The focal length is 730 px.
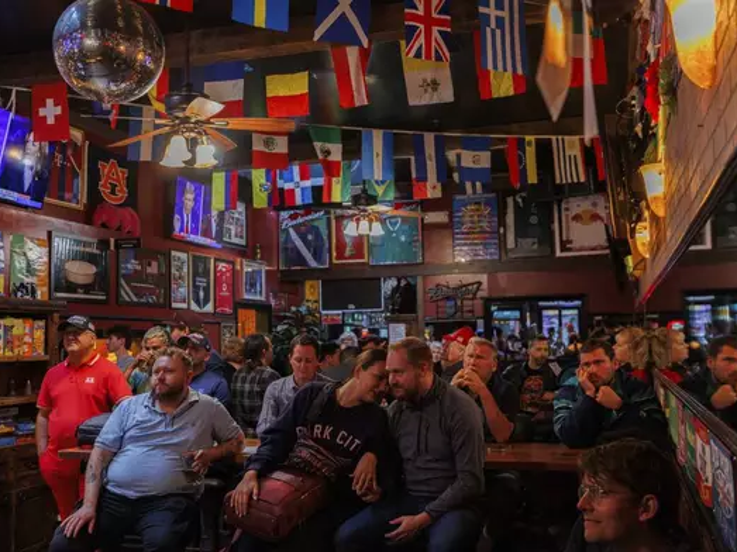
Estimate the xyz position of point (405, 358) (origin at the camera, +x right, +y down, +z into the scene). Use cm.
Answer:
(20, 44, 392)

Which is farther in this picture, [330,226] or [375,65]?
[330,226]

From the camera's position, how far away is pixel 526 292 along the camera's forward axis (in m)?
14.9

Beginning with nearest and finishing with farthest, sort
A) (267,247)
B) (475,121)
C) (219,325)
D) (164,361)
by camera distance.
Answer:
1. (164,361)
2. (475,121)
3. (219,325)
4. (267,247)

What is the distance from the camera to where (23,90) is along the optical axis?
28.4ft

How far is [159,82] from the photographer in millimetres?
7220

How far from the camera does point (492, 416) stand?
15.1 ft

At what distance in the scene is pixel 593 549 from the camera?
229cm

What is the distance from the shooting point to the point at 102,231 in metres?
10.3

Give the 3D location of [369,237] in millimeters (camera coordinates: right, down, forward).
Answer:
(30, -850, 15953)

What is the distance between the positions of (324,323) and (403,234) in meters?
2.68

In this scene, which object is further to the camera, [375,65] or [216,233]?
[216,233]

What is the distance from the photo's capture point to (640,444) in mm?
2076

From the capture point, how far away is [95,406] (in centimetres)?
535

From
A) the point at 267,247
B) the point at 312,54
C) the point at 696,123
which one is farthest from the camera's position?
the point at 267,247

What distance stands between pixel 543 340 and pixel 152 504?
15.1ft

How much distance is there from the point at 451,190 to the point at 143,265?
23.0ft

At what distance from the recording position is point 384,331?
15861 mm

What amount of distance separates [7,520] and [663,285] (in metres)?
5.49

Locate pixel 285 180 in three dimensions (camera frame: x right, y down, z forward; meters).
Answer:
(-1.44, -1.65, 12.62)

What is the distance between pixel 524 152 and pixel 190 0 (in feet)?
22.3

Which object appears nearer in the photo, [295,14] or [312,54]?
[295,14]

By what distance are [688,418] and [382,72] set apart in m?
6.43
